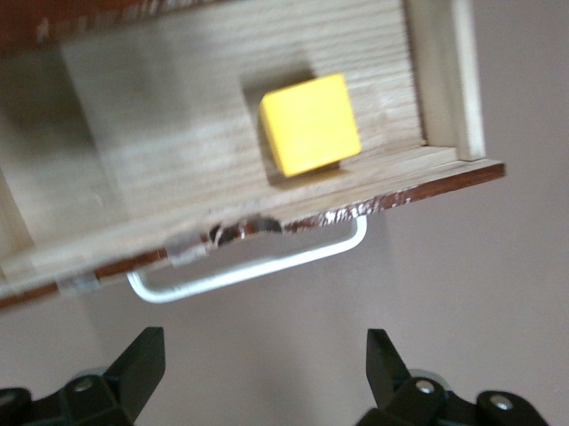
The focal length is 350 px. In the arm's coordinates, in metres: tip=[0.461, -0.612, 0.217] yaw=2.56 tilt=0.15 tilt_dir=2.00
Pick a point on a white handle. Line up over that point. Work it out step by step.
White handle: at (261, 266)
Where the gripper would land: (252, 239)
Gap right in the picture ≈ 0.004 m
Gap up in the picture ≈ 0.009 m (as if seen from straight overhead; perspective puts the point's pixel below the landing spot)
Picture right, in the arm's axes = (cos(yaw), sin(yaw)) = (cos(2.56), sin(2.56)) = (-0.836, 0.549)
Picture up, in the arm's axes = (-sin(yaw), cos(yaw)) = (-0.549, -0.836)
Move = gap right × picture right + gap up × picture up = 0.004 × (-0.836, 0.549) + 0.009 × (-0.549, -0.836) = (-0.008, -0.005) m
New position = tip + move = (0.461, -0.612) + (-0.008, -0.005) = (0.453, -0.617) m
Length of the move = √((-0.008)² + (-0.005)²) = 0.009 m
Lined up before the move (within 0.02 m)? 0.009 < 0.02, so yes
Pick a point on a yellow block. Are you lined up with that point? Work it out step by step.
Yellow block: at (307, 117)
Where the gripper would land: (252, 239)
Gap right in the picture ≈ 0.031 m
Gap up in the picture ≈ 0.113 m
Picture right, in the arm's axes = (cos(yaw), sin(yaw)) = (cos(2.56), sin(2.56)) = (-0.836, 0.549)
Picture up, in the arm's axes = (-sin(yaw), cos(yaw)) = (-0.549, -0.836)
Move = gap right × picture right + gap up × picture up = 0.031 × (-0.836, 0.549) + 0.113 × (-0.549, -0.836) = (-0.088, -0.077) m
New position = tip + move = (0.461, -0.612) + (-0.088, -0.077) = (0.373, -0.689) m
Length of the move = √((-0.088)² + (-0.077)²) = 0.117 m
Lined up (within 0.02 m)? 0.117 ≥ 0.02, so no
